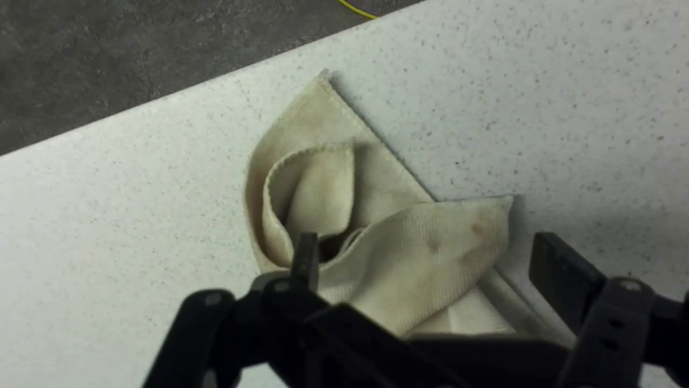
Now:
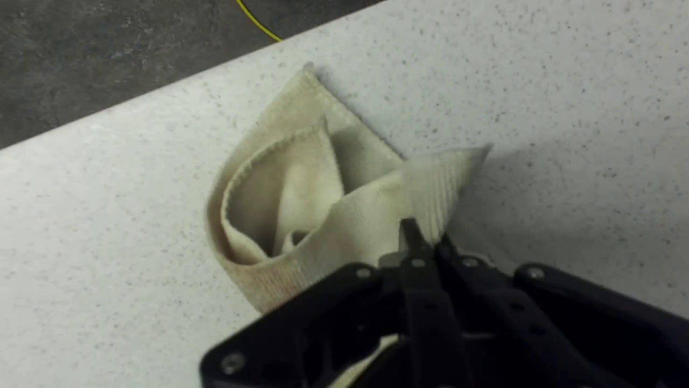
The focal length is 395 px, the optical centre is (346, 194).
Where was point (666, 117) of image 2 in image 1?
[660, 138]
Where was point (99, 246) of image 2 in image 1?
[156, 206]
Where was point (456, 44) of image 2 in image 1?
[453, 56]
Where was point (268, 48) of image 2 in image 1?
[289, 52]
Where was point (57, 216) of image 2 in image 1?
[126, 179]
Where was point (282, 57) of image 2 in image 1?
[300, 61]
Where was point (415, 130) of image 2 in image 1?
[412, 132]
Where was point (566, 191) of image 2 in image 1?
[550, 200]
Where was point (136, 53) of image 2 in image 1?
[217, 17]
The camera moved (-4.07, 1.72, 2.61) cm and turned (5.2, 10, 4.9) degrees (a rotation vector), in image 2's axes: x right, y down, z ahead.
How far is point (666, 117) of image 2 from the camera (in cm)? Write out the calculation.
Same point in image 1: (660, 138)
Lens distortion: small
Corrected for the turn = (660, 138) rotated by (-5.2, -10, -4.9) degrees = (554, 158)
Disparity in x = 554 - 666 = -112 px
Pixels from centre = 554 - 346 = 208 px
Depth = (focal length × move right - pixels from centre × move ahead) / disparity = (395 × (-4.07) - 208 × 2.61) / (-112) = (-1607.65 - 542.88) / (-112) = -2150.53 / (-112) = 19.2 cm
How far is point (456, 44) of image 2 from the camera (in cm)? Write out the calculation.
Same point in image 1: (453, 56)
Lens distortion: small
Corrected for the turn = (453, 56) rotated by (-5.2, -10, -4.9) degrees = (370, 93)
Disparity in x = 370 - 456 = -86 px
Pixels from centre = 370 - 346 = 24 px
Depth = (focal length × move right - pixels from centre × move ahead) / disparity = (395 × (-4.07) - 24 × 2.61) / (-86) = (-1607.65 - 62.64) / (-86) = -1670.29 / (-86) = 19.4 cm
